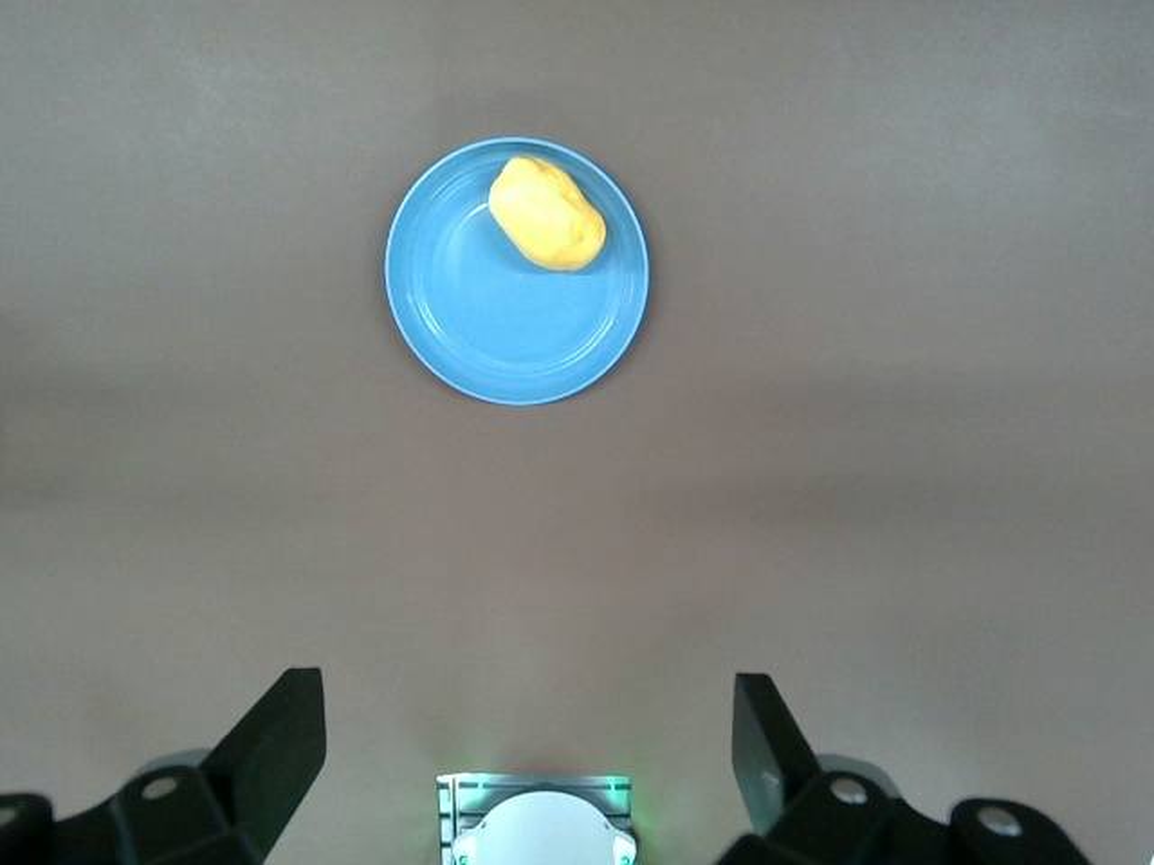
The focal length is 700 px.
I'm about to grab the yellow potato @ x=538, y=206. How wide is it (mm)?
Answer: 60 mm
How far is it from the blue plate @ x=514, y=332 over to the yellow potato @ x=538, y=206 (mm)?
Answer: 109 mm
For the blue plate @ x=514, y=332, is its width over 410 mm?
Answer: no
I want to know how far the blue plate @ x=514, y=332 is from the camera. Answer in mm.
Answer: 557 mm
Sanity check: how long is the yellow potato @ x=538, y=206 really (mm)?
Answer: 86 mm
